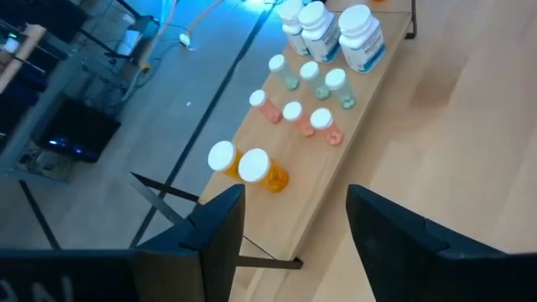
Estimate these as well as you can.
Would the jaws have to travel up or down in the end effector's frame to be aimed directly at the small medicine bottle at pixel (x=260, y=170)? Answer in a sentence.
In the tool frame, the vertical direction toward the small medicine bottle at pixel (x=260, y=170) is down.

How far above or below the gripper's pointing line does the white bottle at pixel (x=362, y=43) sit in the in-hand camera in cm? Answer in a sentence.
In the gripper's frame, the white bottle at pixel (x=362, y=43) sits relative to its pointing line, up or down, at 7.1 centimeters up.

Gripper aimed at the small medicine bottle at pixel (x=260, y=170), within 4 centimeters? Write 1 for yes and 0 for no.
0

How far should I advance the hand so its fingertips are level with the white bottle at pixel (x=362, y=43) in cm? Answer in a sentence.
The approach-axis offset between the TCP and the white bottle at pixel (x=362, y=43) is 27.8 centimeters.

